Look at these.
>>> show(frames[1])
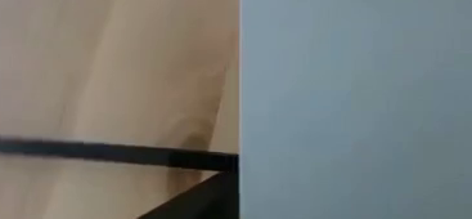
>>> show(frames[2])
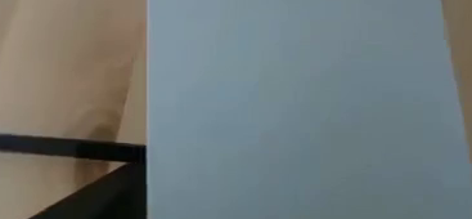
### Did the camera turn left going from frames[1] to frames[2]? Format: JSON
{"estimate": "no"}

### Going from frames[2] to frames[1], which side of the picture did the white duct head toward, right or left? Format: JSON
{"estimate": "right"}

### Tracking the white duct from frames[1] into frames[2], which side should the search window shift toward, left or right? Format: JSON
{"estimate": "left"}

